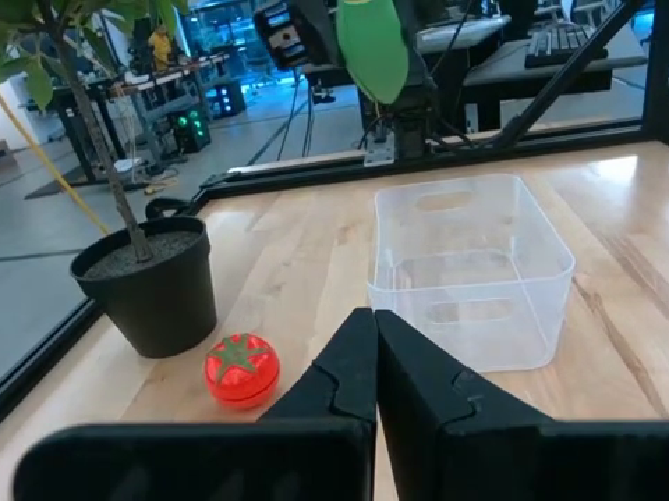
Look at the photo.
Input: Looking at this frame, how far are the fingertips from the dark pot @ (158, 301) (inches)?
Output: 12.2
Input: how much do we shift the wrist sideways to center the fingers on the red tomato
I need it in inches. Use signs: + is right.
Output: -3.1
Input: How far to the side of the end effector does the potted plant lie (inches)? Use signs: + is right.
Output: -6.5
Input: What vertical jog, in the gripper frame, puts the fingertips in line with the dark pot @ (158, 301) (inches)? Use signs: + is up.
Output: -4.3
